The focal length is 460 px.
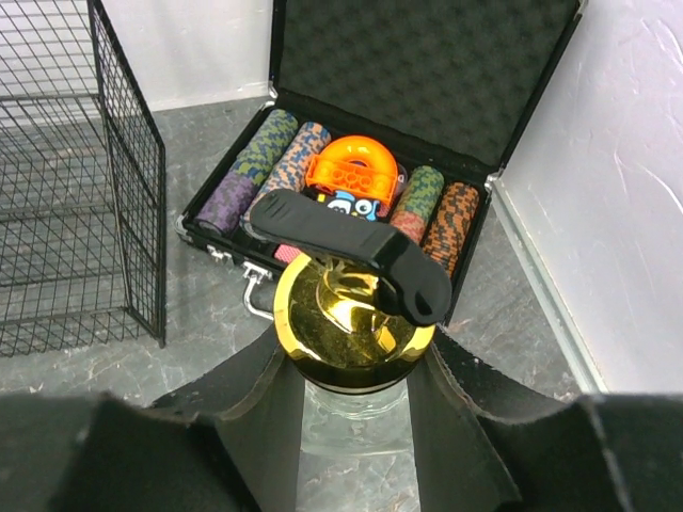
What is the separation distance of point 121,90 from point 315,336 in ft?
1.294

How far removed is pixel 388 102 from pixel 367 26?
0.282 feet

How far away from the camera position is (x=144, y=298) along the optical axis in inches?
18.05

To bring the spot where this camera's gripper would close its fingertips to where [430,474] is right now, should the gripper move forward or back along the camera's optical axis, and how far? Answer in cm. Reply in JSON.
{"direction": "back", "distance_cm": 5.9}

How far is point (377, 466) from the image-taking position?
16.41 inches

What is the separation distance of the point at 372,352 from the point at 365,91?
0.480m

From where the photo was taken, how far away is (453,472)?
6.8 cm

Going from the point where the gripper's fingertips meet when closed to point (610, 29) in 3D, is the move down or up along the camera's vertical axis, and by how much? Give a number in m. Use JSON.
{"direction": "up", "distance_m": 0.219}

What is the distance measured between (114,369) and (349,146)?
0.334 meters

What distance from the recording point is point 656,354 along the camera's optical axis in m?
0.422

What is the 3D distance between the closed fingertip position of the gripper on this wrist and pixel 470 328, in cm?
36.4

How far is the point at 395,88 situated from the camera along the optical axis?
518 millimetres

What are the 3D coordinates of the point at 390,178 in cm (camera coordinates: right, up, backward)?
(5.4, 8.6, -50.9)

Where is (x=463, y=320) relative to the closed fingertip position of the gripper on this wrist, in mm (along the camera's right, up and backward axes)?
(125, -51, -338)

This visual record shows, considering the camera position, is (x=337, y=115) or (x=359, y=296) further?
(x=337, y=115)

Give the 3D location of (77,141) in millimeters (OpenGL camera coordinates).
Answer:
(-321, 140, -572)

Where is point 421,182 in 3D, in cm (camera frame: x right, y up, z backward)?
(8.9, 8.2, -51.2)

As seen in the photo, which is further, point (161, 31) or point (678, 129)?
point (161, 31)

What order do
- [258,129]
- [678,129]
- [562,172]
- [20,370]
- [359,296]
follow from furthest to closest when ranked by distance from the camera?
1. [258,129]
2. [562,172]
3. [20,370]
4. [678,129]
5. [359,296]

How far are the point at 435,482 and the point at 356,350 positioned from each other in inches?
1.27

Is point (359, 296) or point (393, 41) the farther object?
point (393, 41)

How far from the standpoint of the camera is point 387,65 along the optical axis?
50.5cm

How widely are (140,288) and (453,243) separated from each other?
1.028 ft

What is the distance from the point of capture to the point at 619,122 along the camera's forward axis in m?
0.411

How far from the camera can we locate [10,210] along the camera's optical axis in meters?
0.509

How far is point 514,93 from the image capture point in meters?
0.467

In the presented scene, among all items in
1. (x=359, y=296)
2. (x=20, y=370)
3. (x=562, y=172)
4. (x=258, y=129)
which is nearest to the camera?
(x=359, y=296)
